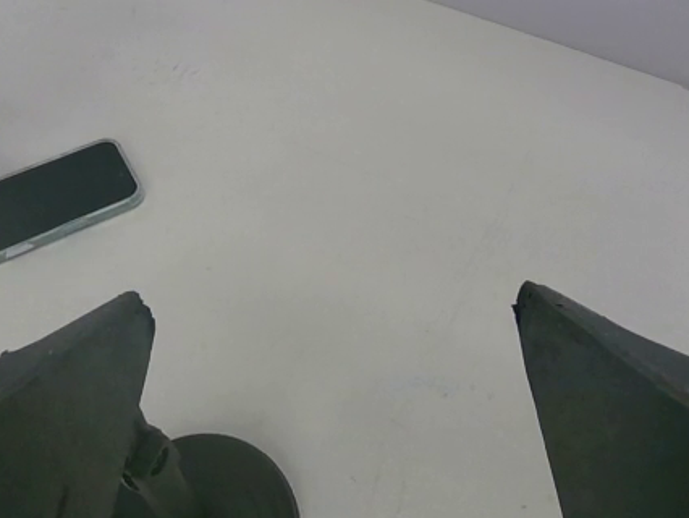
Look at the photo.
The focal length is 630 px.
Seen from the camera, the phone near (31, 206) lies at a depth of 46.9 cm.
Comparing the spot at (46, 230) and the spot at (571, 387), the smaller distance from the camera belongs to the spot at (571, 387).
The spot at (246, 49) appears at a camera distance of 60.1 cm.
The distance from the camera to the spot at (138, 120) is 53.8 cm.
Between the spot at (471, 159) and the spot at (623, 424), the object deeper in the scene is the spot at (471, 159).
Measured from the camera, the spot at (99, 275) is 44.5 cm away.
The spot at (46, 230) and the phone near (31, 206) sit about 2.9 cm from each other.
